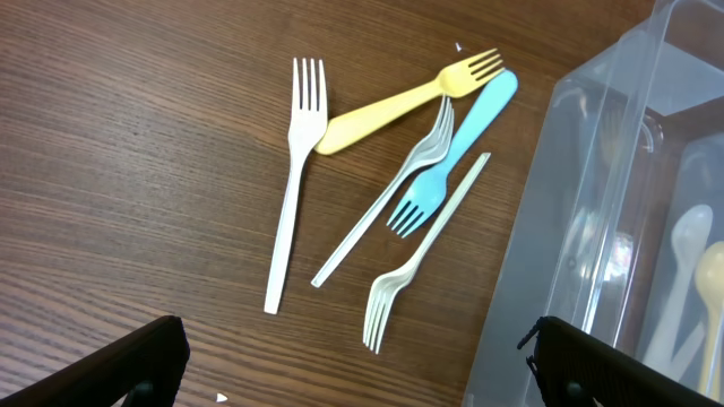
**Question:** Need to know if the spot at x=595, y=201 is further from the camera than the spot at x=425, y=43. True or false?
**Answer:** false

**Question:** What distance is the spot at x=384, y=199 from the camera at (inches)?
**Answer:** 10.3 inches

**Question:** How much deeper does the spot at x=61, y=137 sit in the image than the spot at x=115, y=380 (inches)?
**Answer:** 6.2 inches

